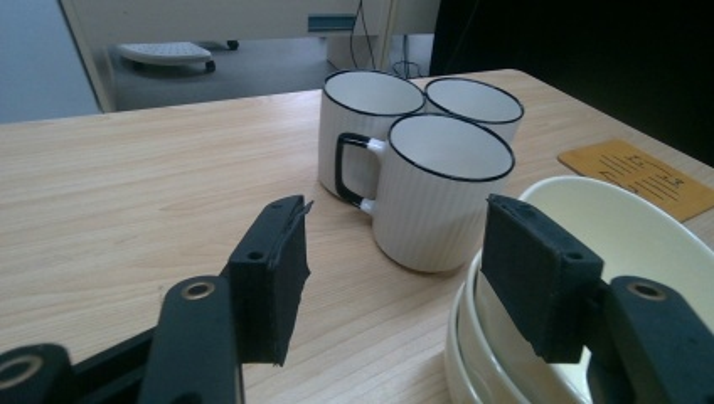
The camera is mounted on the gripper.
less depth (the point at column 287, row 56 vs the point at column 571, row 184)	point at column 571, row 184
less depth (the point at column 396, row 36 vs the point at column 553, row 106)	point at column 553, row 106
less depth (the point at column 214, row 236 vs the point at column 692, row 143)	point at column 214, row 236
